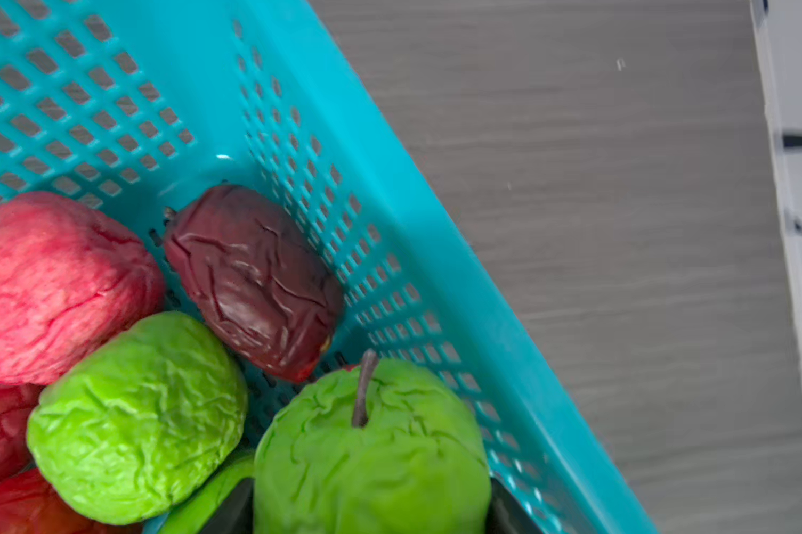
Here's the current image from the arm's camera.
How far apart are the fingertips and the green apple near column 373, row 489?
[a] 131 millimetres
[b] 60 millimetres
[c] 27 millimetres
[d] 13 millimetres
Answer:
c
How far is it, along the gripper's heading, from the fingertips to the green fruit near column 135, row 426?
Answer:
26 millimetres
side-to-side offset of the green fruit near column 135, row 426 from fingertips
[a] 84 millimetres right
[b] 84 millimetres left
Answer:
b
